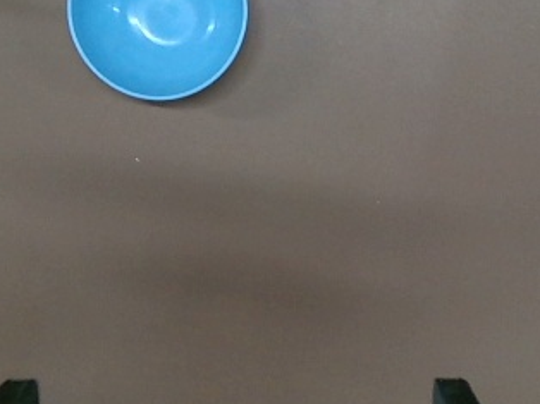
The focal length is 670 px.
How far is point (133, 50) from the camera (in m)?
0.54
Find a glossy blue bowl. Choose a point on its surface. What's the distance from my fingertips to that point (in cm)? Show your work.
Where the fingertips would meet: pixel (238, 393), depth ≈ 16.4 cm
Glossy blue bowl: pixel (157, 7), depth ≈ 53.5 cm
Forward = object depth − fingertip depth = 53.5 − 16.4 = 37.1 cm
Right of the fingertips ≈ -8.9 cm
Down from the fingertips ≈ -17.0 cm
Total distance = √(forward² + right² + down²) = √(37.1² + (-8.9)² + (-17.0)²) = 41.8 cm
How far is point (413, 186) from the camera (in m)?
0.56
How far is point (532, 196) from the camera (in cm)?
56.1
